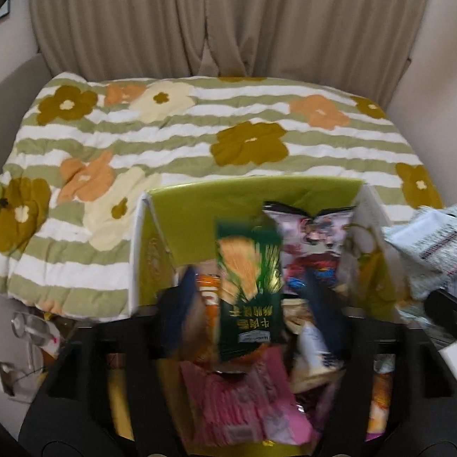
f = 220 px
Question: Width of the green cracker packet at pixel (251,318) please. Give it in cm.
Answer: roughly 3.4 cm

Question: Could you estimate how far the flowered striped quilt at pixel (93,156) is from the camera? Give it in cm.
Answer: The flowered striped quilt at pixel (93,156) sits about 57.7 cm away.

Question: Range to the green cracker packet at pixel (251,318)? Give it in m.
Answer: That's 0.109 m.

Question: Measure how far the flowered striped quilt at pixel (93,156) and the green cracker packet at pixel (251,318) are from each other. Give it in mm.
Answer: Around 758 mm, point to point.

